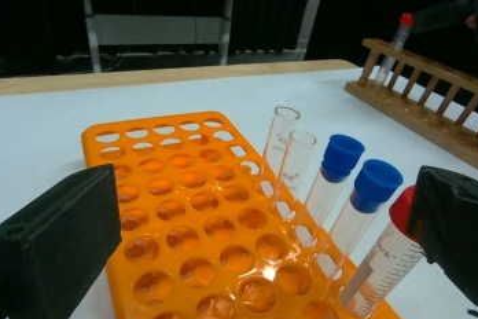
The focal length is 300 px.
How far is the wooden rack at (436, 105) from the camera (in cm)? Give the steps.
Physical size ~ 9.1 cm
Edges: (424, 137), (450, 69)
Size in the image = sqrt((450 - 424)**2 + (137 - 69)**2) = 73 px
Distance from the camera = focal length * physical size / size in the image = 300 * 9.1 / 73 = 37.4 cm
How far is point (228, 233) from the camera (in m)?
0.18
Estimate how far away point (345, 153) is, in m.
0.13
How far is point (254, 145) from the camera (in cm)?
33.8
